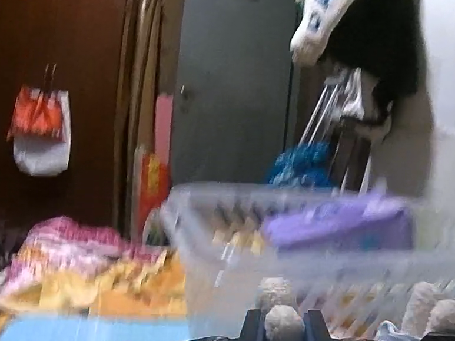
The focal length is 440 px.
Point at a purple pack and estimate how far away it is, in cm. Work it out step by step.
Position in the image: (349, 224)
Edges: (262, 226), (413, 221)
Span in pixels = sqrt((413 - 262)^2 + (226 - 221)^2) = 151 px
Real span: about 12.8 cm
Distance = focal length * real span / span in pixels = 440 * 12.8 / 151 = 37.3 cm
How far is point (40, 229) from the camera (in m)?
1.211
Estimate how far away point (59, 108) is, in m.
2.060
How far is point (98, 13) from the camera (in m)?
2.029
